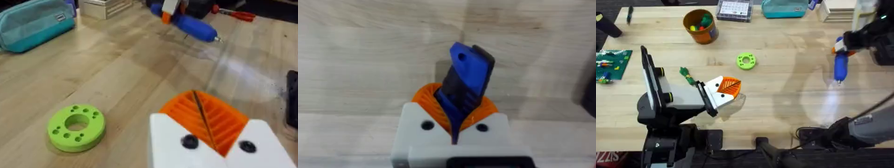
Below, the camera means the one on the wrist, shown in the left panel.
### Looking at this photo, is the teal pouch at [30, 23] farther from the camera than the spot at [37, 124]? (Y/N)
Y

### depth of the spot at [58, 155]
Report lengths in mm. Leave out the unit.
324

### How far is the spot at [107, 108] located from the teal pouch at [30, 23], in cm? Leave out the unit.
33.6

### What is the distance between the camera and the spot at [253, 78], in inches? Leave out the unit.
21.0

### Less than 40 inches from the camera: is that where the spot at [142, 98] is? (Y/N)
Y

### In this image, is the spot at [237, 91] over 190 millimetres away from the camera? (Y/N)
Y

